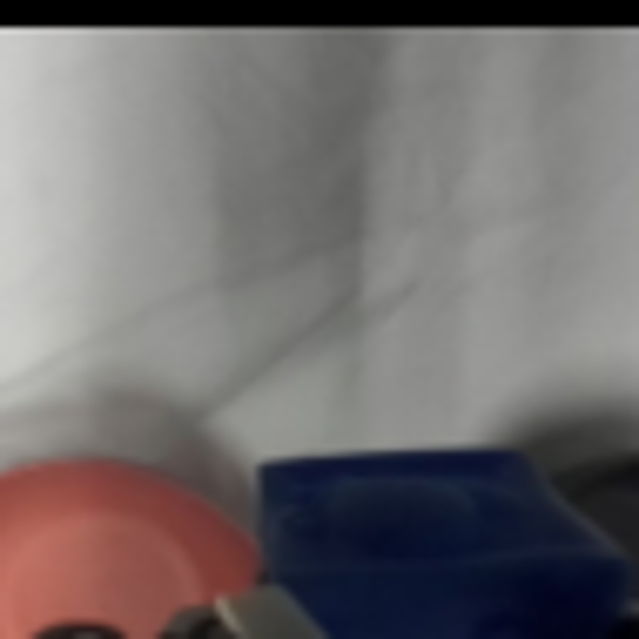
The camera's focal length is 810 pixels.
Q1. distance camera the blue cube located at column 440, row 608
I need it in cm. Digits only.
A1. 12.0

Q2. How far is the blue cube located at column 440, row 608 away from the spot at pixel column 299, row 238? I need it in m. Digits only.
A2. 0.256

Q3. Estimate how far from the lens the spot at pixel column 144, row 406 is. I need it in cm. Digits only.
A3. 35.8

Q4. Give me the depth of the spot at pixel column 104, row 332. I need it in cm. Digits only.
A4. 35.4

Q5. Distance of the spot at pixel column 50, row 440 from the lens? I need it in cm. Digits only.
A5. 35.3

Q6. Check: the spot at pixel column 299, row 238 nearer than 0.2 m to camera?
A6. No

